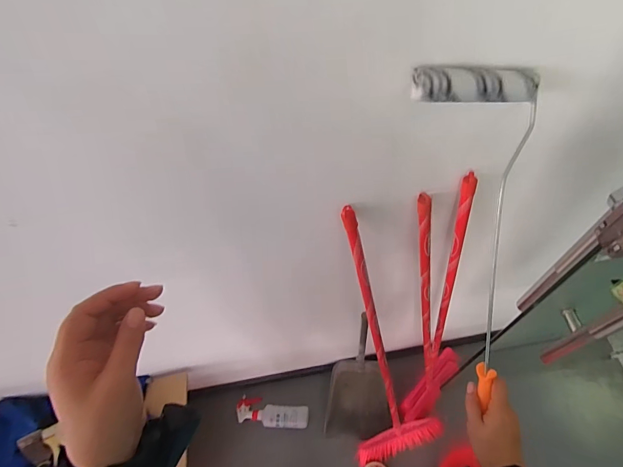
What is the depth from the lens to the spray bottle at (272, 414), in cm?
135.5
